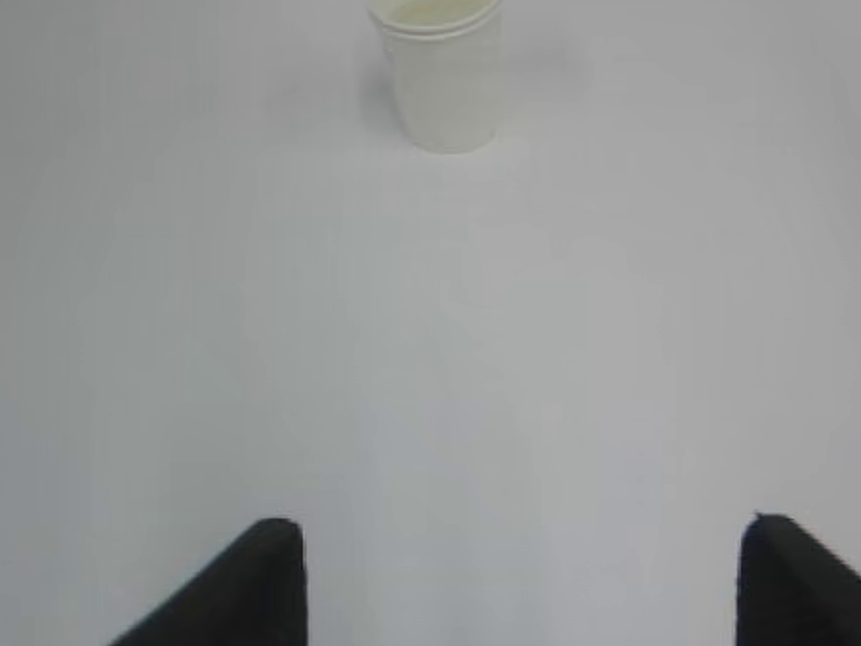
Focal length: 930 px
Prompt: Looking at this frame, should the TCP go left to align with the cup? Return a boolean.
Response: true

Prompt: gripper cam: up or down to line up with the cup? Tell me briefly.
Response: Up, as the camera sees it.

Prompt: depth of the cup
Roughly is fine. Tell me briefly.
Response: Close to 503 mm.

